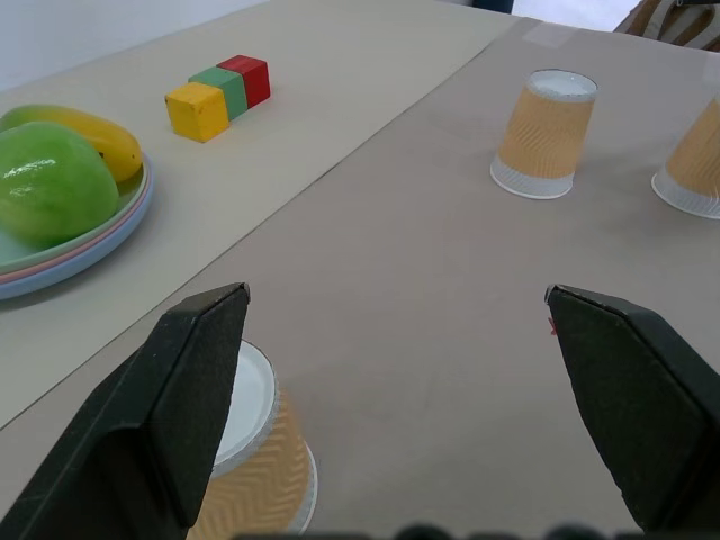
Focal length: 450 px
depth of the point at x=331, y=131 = 45.4 cm
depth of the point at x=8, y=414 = 23.3 cm
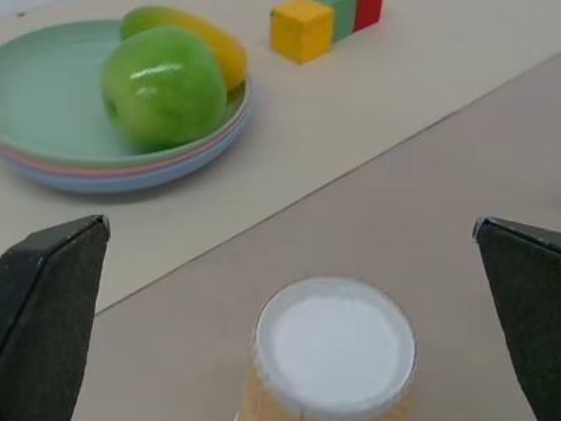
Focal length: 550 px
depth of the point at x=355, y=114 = 42.4 cm
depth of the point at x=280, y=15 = 46.6 cm
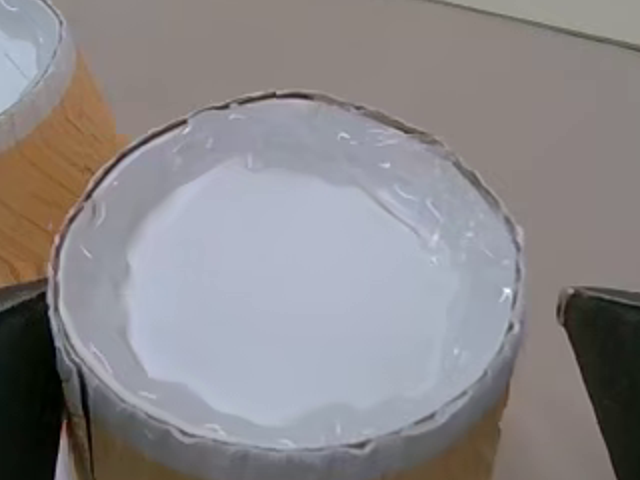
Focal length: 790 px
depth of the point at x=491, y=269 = 8.7 cm
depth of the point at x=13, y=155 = 11.6 cm
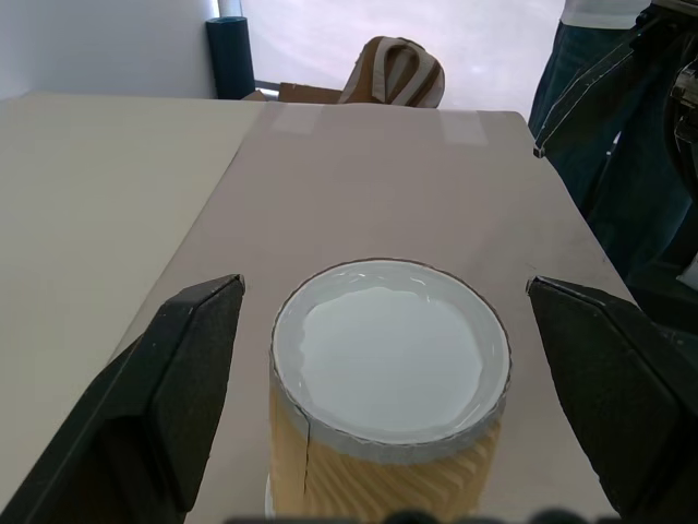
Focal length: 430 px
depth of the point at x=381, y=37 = 117.3 cm
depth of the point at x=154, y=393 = 6.1 cm
